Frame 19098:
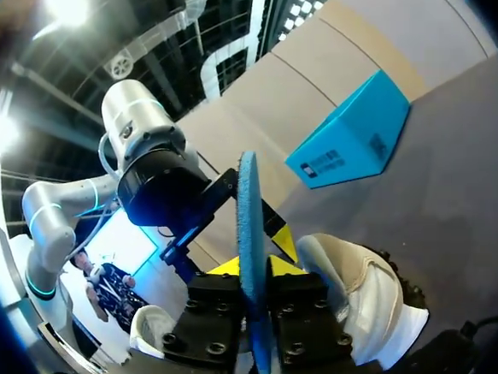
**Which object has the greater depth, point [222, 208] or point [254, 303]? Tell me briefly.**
Probably point [222, 208].

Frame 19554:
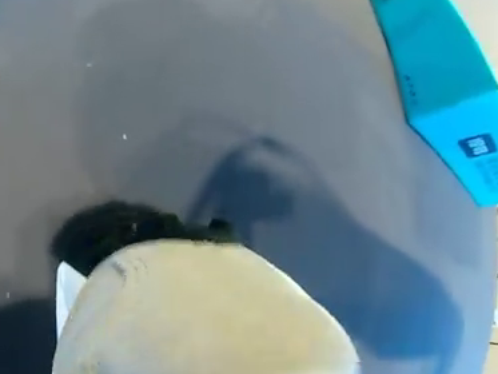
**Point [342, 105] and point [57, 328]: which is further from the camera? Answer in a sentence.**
The farther one is point [342, 105].

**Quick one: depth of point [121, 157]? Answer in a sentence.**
Point [121, 157] sits about 0.14 m away.

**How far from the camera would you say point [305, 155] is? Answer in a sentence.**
I'd estimate 0.20 m.

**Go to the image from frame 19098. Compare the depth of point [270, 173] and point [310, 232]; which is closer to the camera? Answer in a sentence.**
Point [310, 232] is closer to the camera.

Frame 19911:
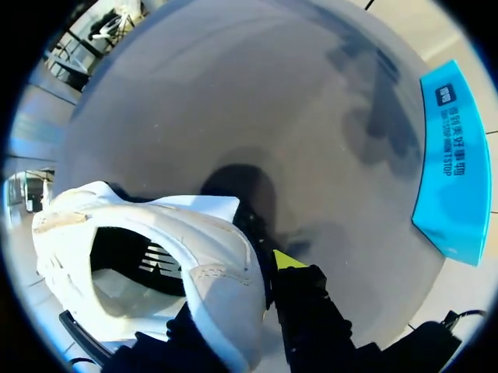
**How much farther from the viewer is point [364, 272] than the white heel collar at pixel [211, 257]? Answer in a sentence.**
The gap is 0.10 m.

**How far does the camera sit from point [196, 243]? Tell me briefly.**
Maybe 0.07 m.

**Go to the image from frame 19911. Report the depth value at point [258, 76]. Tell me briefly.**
About 0.15 m.

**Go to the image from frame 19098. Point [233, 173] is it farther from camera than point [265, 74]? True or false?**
false

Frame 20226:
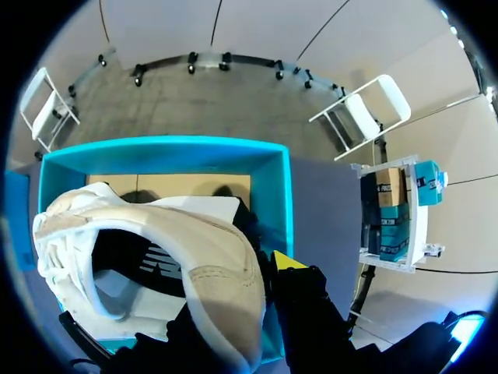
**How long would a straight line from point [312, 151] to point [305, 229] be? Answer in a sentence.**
It's about 1.14 m.

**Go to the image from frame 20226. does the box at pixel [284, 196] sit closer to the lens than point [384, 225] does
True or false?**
true

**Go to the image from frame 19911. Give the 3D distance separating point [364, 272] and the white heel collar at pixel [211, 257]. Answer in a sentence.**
The distance is about 0.20 m.

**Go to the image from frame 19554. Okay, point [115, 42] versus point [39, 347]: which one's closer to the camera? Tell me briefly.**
Point [39, 347].

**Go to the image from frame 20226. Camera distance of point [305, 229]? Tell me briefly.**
Looks like 0.33 m.

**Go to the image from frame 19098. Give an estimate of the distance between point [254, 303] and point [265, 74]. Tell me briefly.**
Just about 2.11 m.

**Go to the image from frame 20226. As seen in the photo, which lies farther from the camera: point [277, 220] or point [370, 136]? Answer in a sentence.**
That's point [370, 136].

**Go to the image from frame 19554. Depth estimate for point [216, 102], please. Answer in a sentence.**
It's 0.17 m away.

